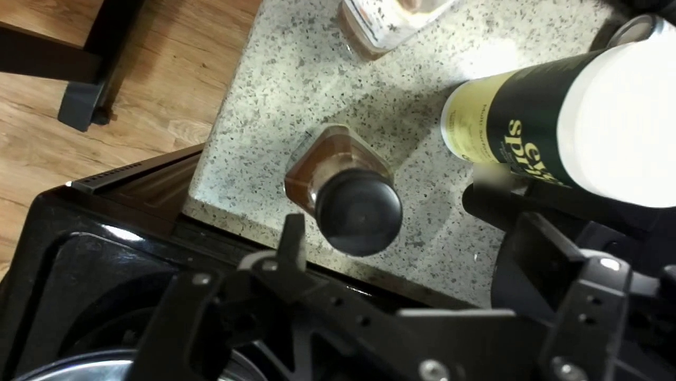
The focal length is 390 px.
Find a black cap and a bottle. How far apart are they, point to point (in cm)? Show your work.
Black cap: at (357, 205), depth ≈ 17.1 cm
Bottle: at (339, 178), depth ≈ 17.5 cm
Offset across the image ≈ 1.5 cm
Depth offset = 17.5 - 17.1 = 0.4 cm
Distance = √(offset across the image² + depth offset²) = √(1.5² + 0.4²) = 1.6 cm
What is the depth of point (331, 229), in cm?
17.3
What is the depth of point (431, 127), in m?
0.388
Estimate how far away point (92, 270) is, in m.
0.326
